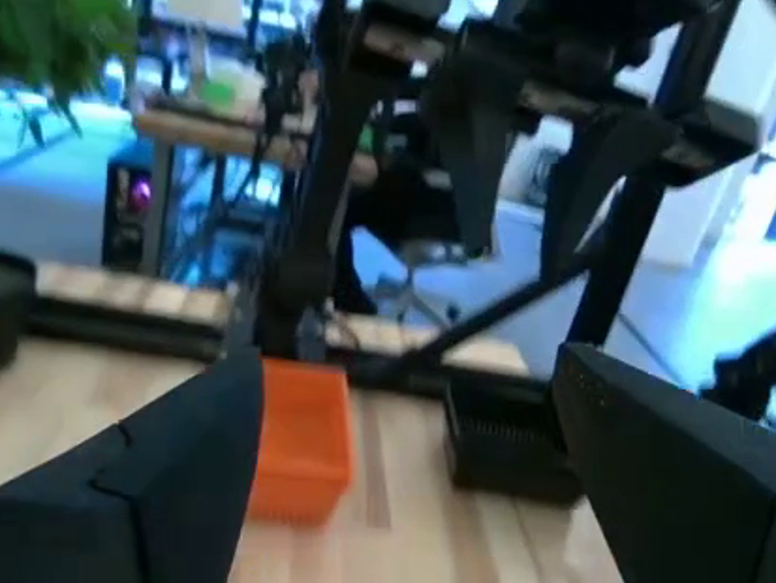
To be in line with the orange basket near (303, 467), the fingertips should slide 0.051m left.
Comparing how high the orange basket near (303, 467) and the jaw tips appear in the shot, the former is lower.
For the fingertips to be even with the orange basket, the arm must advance 0.304m.
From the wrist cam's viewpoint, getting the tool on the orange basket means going down.
